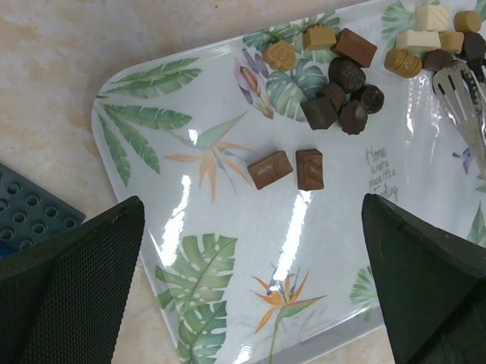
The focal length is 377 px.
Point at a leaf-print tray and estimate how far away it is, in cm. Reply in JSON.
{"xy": [164, 112], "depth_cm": 30.8}
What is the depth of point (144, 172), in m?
0.310
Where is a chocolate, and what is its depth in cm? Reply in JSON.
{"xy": [348, 77], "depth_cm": 32.7}
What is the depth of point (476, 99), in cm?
34.6
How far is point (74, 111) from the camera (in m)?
0.293
